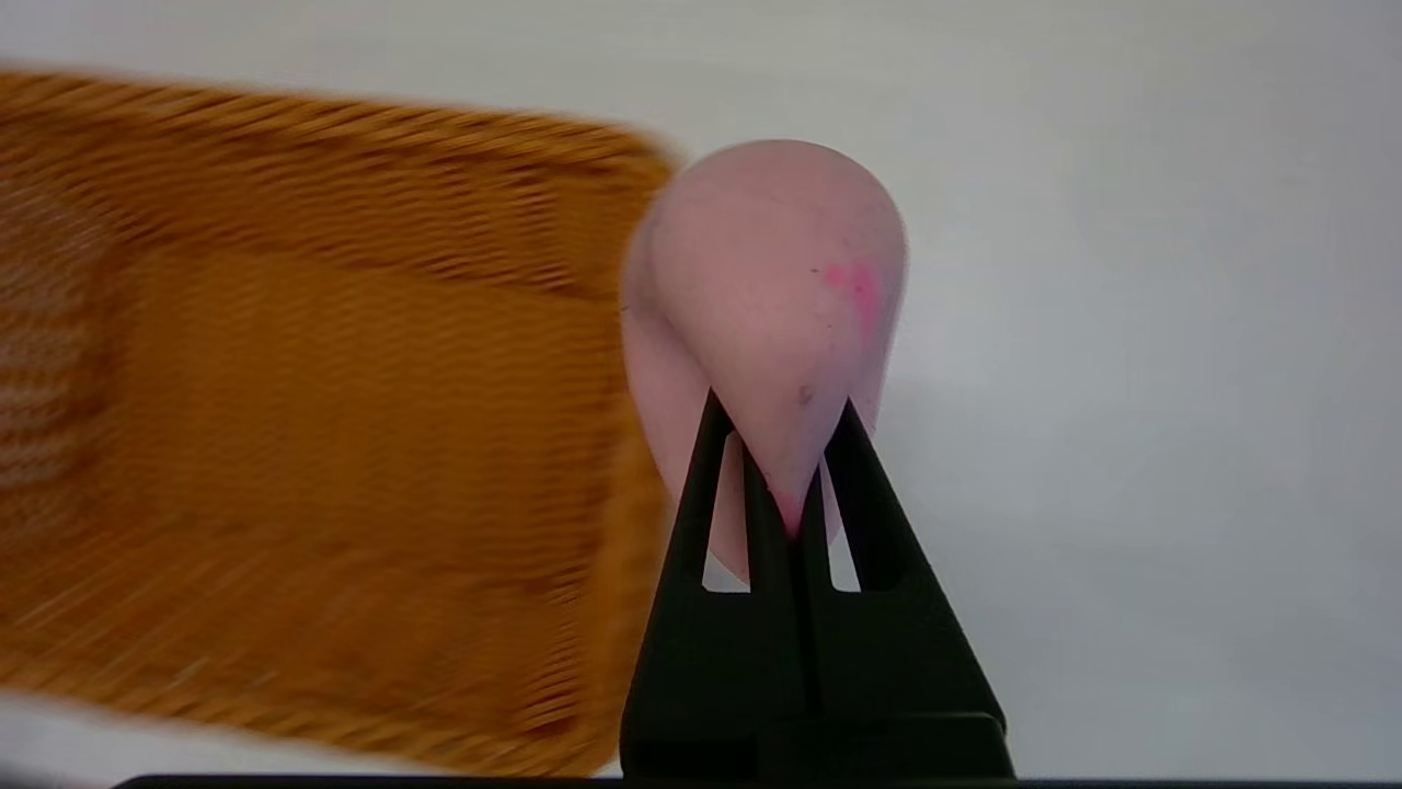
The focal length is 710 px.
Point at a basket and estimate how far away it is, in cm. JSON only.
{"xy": [333, 496], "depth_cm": 29.6}
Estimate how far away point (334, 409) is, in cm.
29.9
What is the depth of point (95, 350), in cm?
29.0
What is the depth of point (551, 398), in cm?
29.3
